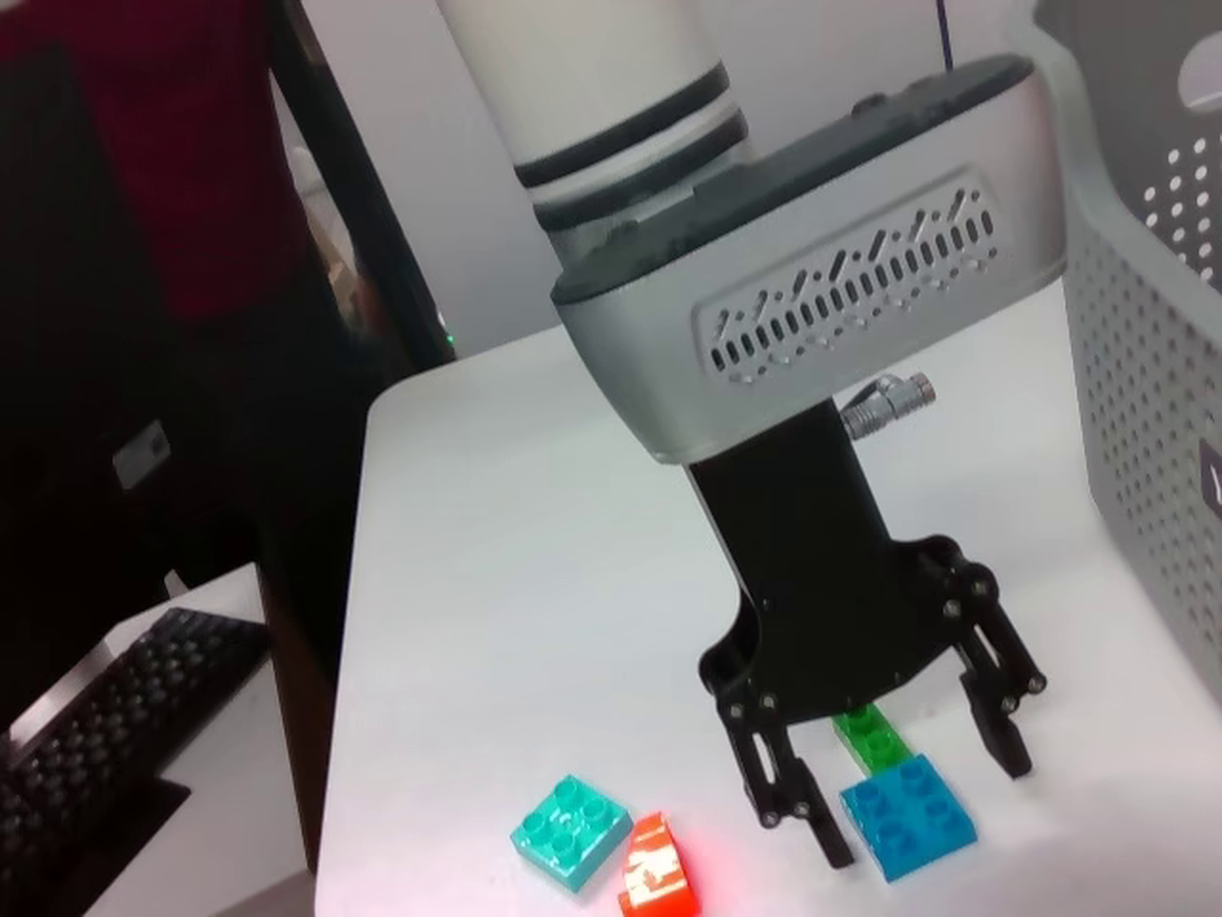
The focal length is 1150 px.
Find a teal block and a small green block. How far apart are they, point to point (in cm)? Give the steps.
Teal block: at (568, 830), depth: about 39.5 cm
Small green block: at (873, 730), depth: about 38.7 cm
Difference in the image plane: about 10.8 cm
Depth difference = 39.5 - 38.7 = 0.8 cm
Straight-line distance = sqrt(difference in the image plane^2 + depth difference^2) = sqrt(10.8^2 + 0.8^2) = 10.8 cm
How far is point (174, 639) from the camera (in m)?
0.897
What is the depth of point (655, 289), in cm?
22.9
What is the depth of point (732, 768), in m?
0.407
